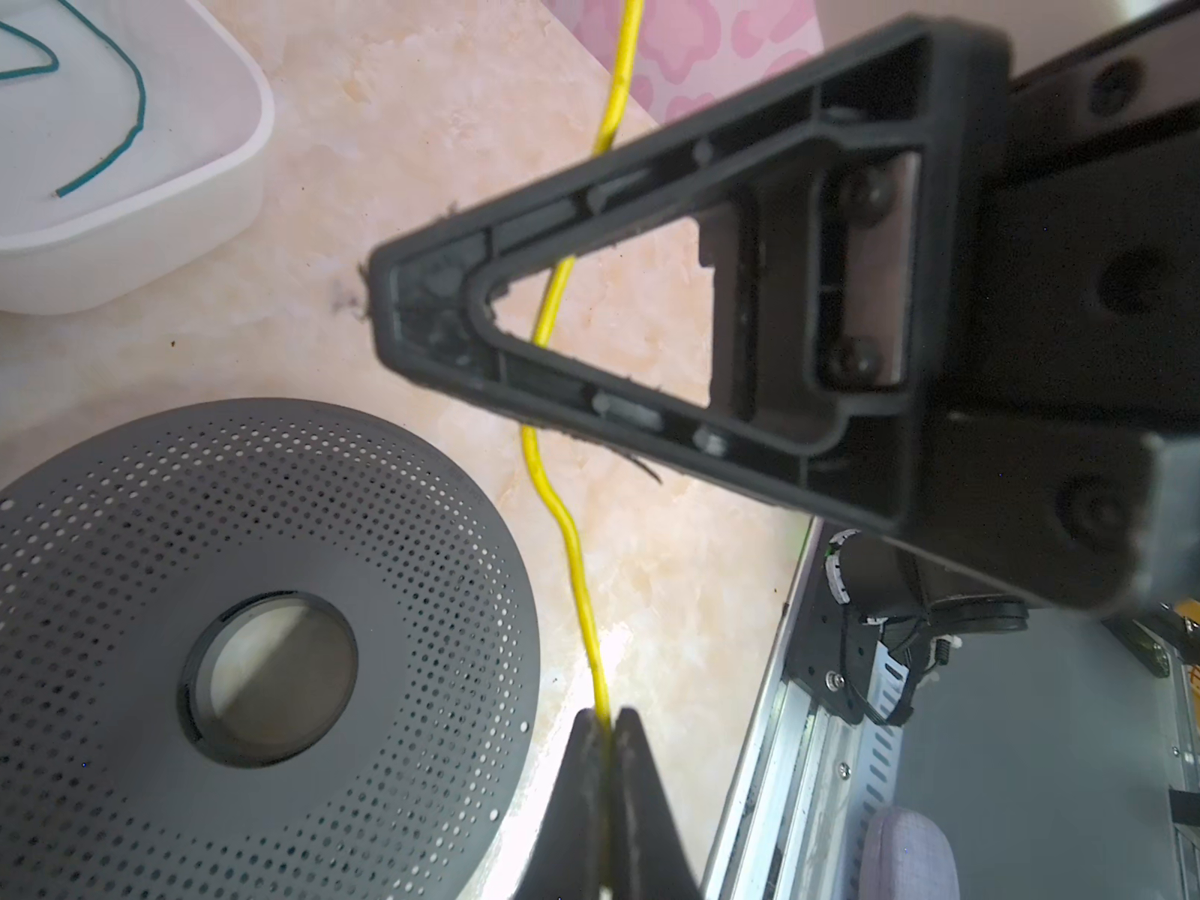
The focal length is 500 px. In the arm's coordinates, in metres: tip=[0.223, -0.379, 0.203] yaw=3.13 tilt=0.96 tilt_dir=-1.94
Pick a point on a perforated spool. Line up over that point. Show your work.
Perforated spool: at (64, 795)
Going straight down, the gripper lands at: (454, 714)
Error right in the image ≈ -0.111 m
Error up in the image ≈ -0.017 m
Image right, in the arm's axes = (cos(yaw), sin(yaw)) = (cos(3.13), sin(3.13)) = (-1.000, 0.012)
Image up, in the arm's axes = (-sin(yaw), cos(yaw)) = (-0.012, -1.000)
Move = error right × image right + error up × image up = -0.111 × (-1.000, 0.012) + (-0.017) × (-0.012, -1.000) = (0.111, 0.016) m
Target = tip + move = (0.223, -0.379) + (0.111, 0.016) = (0.334, -0.363) m
Distance to move = √(0.111² + 0.016²) = 0.112 m
Lined up already (within 0.02 m)? 0.112 ≥ 0.02, so no
